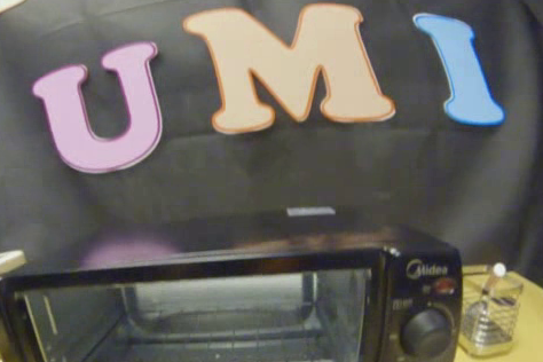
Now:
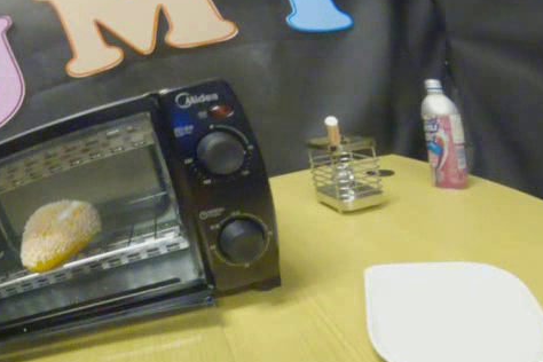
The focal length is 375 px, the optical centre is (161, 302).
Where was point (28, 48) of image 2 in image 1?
[171, 85]
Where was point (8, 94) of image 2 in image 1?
[142, 133]
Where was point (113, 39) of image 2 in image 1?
[267, 97]
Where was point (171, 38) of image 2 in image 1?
[327, 107]
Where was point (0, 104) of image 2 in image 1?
[132, 142]
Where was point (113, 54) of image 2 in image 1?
[265, 114]
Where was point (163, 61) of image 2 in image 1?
[314, 132]
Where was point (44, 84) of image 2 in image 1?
[182, 130]
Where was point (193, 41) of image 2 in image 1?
[349, 116]
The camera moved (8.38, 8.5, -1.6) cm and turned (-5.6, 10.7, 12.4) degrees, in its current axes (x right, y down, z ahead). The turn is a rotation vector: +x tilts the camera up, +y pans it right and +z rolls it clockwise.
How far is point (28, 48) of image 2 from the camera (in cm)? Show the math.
In image 1: (171, 85)
Lens distortion: too large to triangulate
Depth by eye ≈ 55.9 cm
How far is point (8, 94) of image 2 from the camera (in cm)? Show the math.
In image 1: (142, 133)
Lens distortion: too large to triangulate
Depth by eye ≈ 62.3 cm
